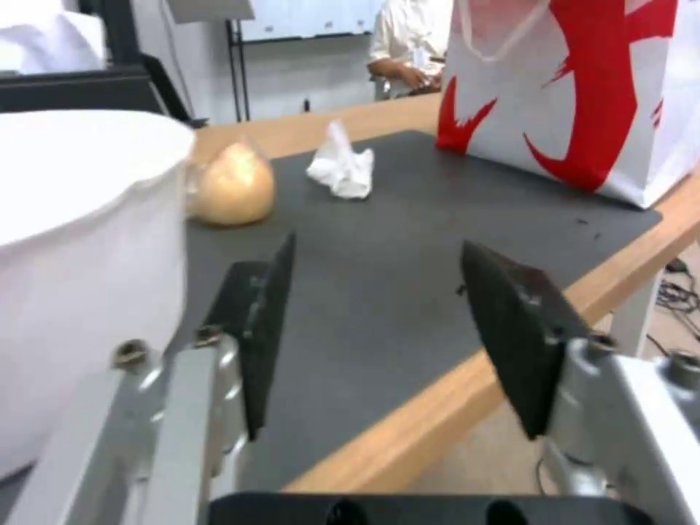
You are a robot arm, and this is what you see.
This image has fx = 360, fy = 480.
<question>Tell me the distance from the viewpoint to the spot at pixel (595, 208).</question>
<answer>Approx. 39.0 cm</answer>
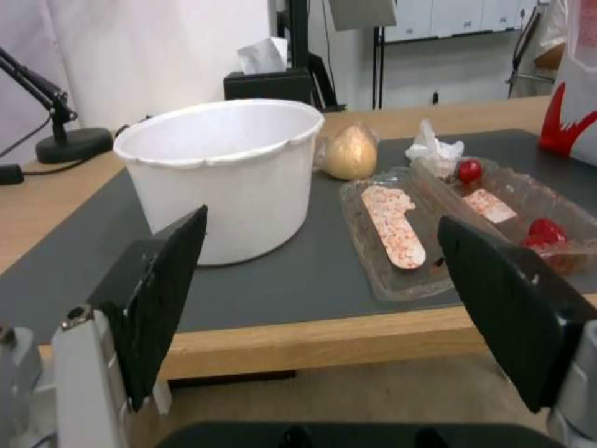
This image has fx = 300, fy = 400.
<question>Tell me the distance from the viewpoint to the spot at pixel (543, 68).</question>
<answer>Approx. 177.8 cm</answer>
